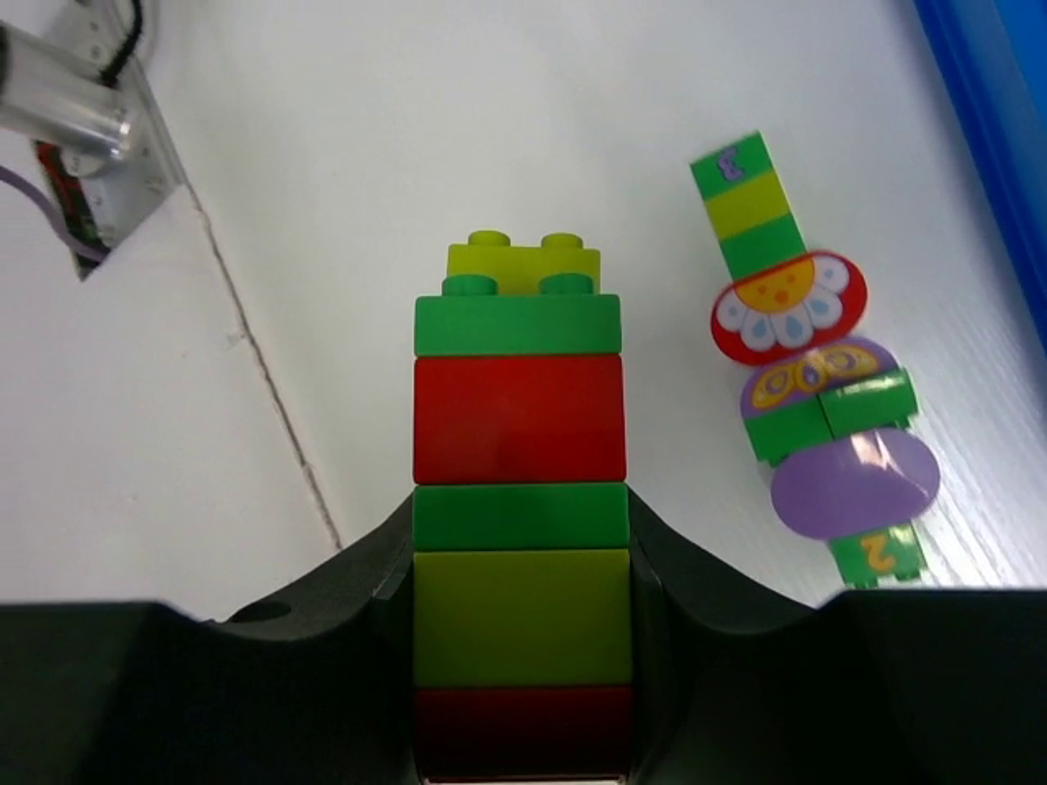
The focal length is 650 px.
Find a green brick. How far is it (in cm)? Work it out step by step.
Location: (503, 617)
Edge pixels: (415, 620), (629, 617)
Size in pixels = sqrt((629 - 415)^2 + (620 - 617)^2) = 214 px
Actual size ≈ 3.0 cm
Distance from the camera = focal length * actual size / size in pixels = 650 * 3.0 / 214 = 9.1 cm
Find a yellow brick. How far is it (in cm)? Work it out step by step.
Location: (754, 203)
Edge pixels: (739, 187), (755, 226)
Size in pixels = sqrt((755 - 739)^2 + (226 - 187)^2) = 42 px
Actual size ≈ 1.9 cm
Distance from the camera = focal length * actual size / size in pixels = 650 * 1.9 / 42 = 29.4 cm
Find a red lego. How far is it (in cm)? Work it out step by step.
Location: (529, 417)
Edge pixels: (415, 421), (624, 417)
Size in pixels = sqrt((624 - 415)^2 + (421 - 417)^2) = 209 px
Actual size ≈ 3.1 cm
Distance from the camera = focal length * actual size / size in pixels = 650 * 3.1 / 209 = 9.6 cm
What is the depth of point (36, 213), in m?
0.52
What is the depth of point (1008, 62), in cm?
20.2
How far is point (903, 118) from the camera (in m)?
0.28
